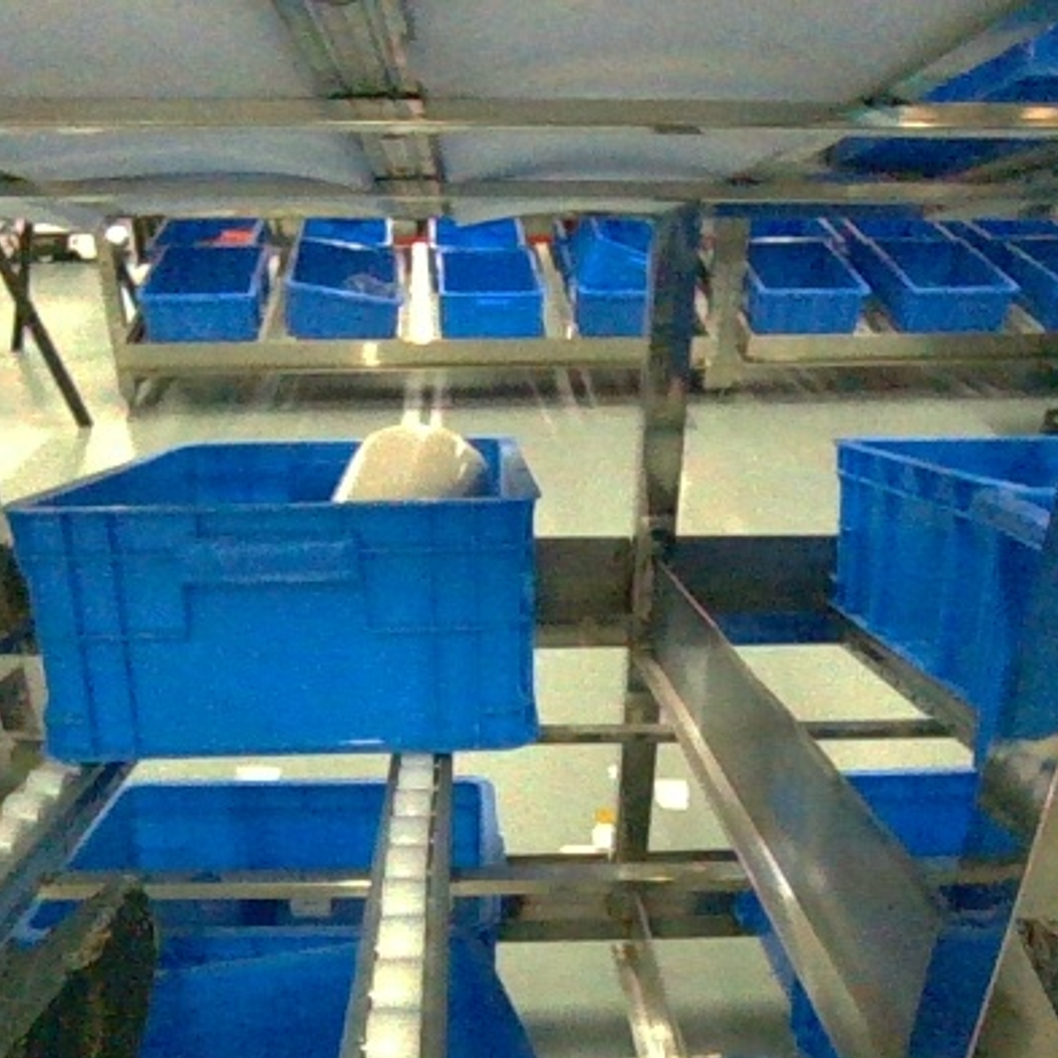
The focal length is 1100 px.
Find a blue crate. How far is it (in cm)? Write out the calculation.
Pixel: (389, 612)
Endpoints: (34, 607), (534, 590)
Apparent size = √((534 − 34)² + (607 − 590)²) = 500 px
Physical size ≈ 29.9 cm
Depth = focal length × physical size / apparent size = 1100 × 29.9 / 500 = 65.8 cm
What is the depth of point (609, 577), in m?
1.089
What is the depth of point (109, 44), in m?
0.365
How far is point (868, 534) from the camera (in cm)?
96.7
